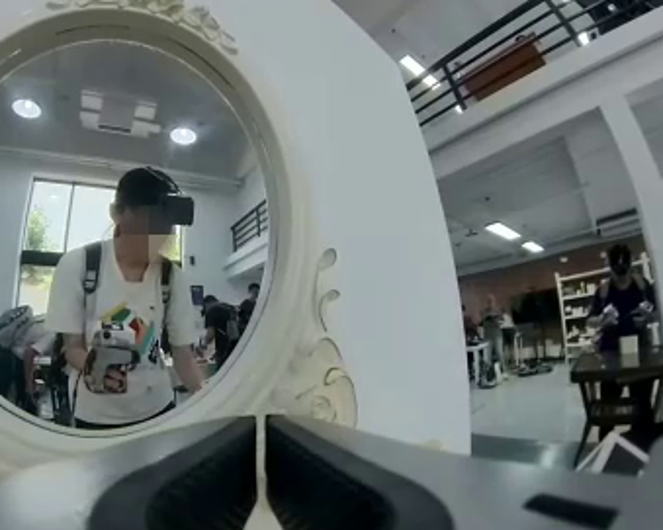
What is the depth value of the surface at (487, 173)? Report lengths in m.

3.083

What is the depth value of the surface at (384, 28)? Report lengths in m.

3.742

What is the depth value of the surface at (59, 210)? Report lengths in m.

0.244

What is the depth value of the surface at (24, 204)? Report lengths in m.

0.212

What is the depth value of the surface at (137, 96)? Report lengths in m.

0.339

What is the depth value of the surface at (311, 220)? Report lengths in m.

0.430

